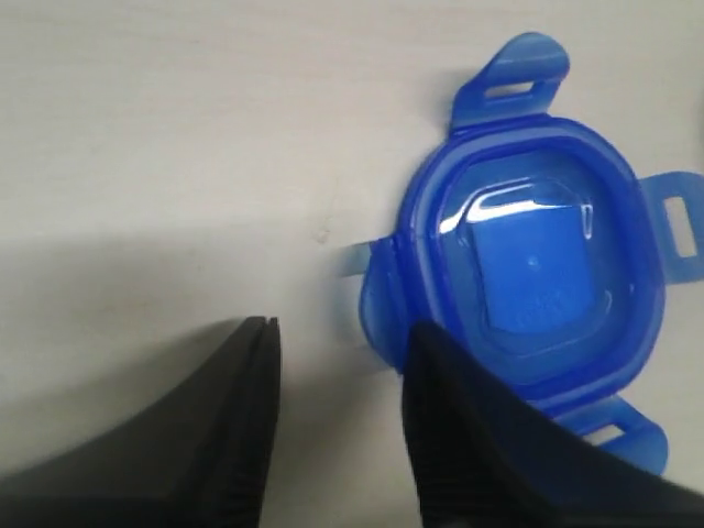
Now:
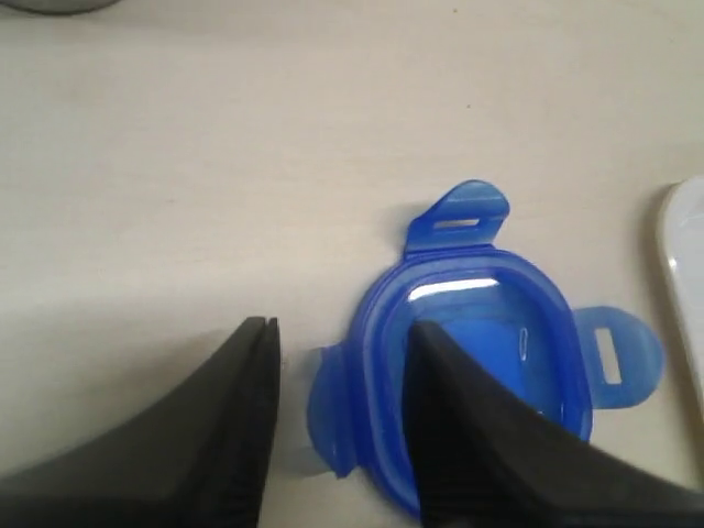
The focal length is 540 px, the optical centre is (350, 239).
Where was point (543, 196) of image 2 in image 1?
[608, 71]
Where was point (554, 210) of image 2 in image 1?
[621, 87]
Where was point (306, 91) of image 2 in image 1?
out of view
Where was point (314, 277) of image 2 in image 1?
[355, 162]
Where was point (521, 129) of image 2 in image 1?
out of view
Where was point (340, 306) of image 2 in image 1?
[386, 195]
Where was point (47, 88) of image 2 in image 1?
out of view
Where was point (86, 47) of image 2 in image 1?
out of view
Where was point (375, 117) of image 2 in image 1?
out of view
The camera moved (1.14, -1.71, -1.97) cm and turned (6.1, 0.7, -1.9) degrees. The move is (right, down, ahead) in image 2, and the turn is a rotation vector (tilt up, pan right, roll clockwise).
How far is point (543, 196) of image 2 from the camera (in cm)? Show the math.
Match in image 1: (608, 71)
Lens distortion: small
With the camera's turn undone = (608, 71) rotated by (-6.1, -0.7, 1.9) degrees = (598, 141)
Disparity in x = 598 − 543 = 55 px
Pixels from centre = 598 − 350 = 248 px
Depth = (focal length × move right − pixels from centre × move ahead) / disparity = (540 × 1.14 − 248 × (-1.97)) / 55 = (615.6 − (-488.56)) / 55 = 1104.16 / 55 = 20.1 cm
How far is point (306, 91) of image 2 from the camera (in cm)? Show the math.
Match in image 1: out of view, so can't triangulate
Depth ≈ 18.3 cm
